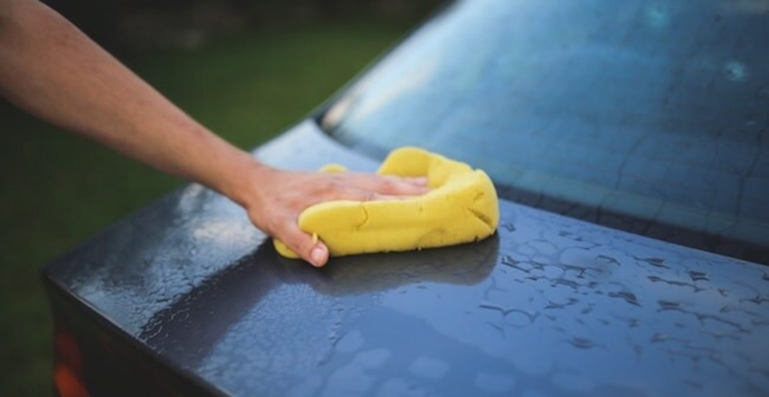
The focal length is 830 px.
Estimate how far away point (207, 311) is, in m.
0.720
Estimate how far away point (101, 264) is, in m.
0.818
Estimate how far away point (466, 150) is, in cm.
91.9
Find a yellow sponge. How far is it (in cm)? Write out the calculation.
Location: (407, 216)
Edge pixels: (274, 241), (495, 192)
Apparent size = sqrt((495 - 274)^2 + (241 - 192)^2) = 226 px
True size: about 21.0 cm
Depth = focal length * true size / apparent size = 830 * 21.0 / 226 = 77.1 cm
